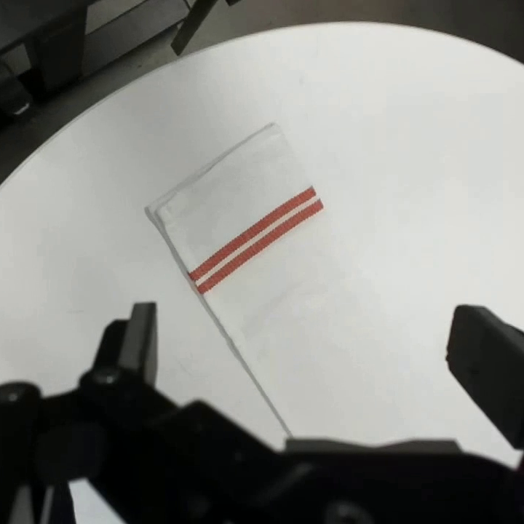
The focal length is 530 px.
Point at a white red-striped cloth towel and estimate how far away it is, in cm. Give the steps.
Pixel: (240, 219)
Edges: (209, 164), (344, 382)
Span in pixels = √((344 - 209)² + (382 - 164)²) = 256 px
Actual span ≈ 25.4 cm
Distance from the camera = focal length · actual span / span in pixels = 530 · 25.4 / 256 = 52.6 cm
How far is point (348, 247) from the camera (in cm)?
53.5
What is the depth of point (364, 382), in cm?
53.9
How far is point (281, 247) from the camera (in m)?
0.523
